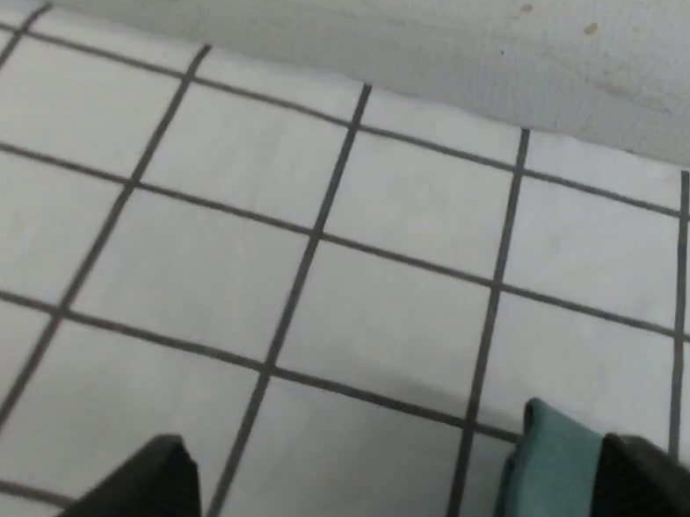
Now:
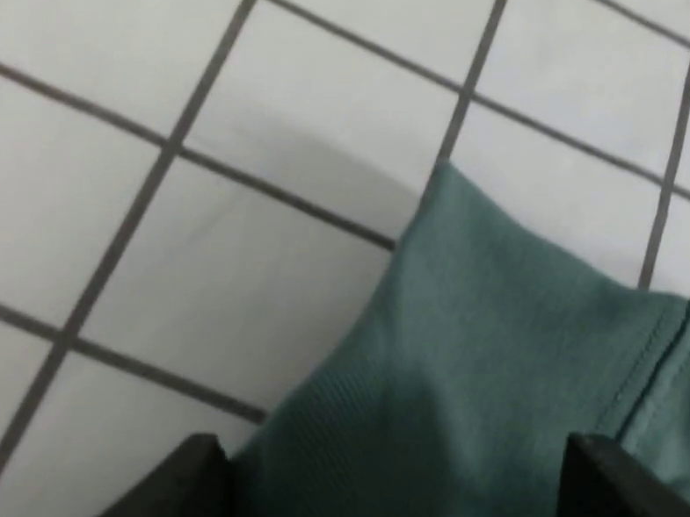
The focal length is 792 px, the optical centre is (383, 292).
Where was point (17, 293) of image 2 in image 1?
hidden
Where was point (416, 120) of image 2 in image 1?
[457, 315]
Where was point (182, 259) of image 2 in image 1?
[288, 463]
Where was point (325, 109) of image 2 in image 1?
[383, 318]
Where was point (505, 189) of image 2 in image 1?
[541, 361]
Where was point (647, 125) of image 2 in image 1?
[651, 288]
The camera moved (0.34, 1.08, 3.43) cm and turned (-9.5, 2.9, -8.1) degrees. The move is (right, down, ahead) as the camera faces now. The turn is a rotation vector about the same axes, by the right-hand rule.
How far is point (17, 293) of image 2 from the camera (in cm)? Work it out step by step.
In image 1: hidden, so can't triangulate
Depth ~ 13.2 cm
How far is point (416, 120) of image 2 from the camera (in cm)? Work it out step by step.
In image 1: (457, 315)
Lens distortion: small
With the camera's turn undone = (457, 315) rotated by (9.5, -2.9, 8.1) degrees = (423, 191)
Shift in y = 191 - 120 = 71 px
Pixels from centre = 191 - 292 = -101 px
Depth = (focal length * move down - pixels from centre * move ahead) / shift = (792 * 1.08 - (-101) * 3.43) / 71 = (855.36 - (-346.43)) / 71 = 1201.79 / 71 = 16.9 cm
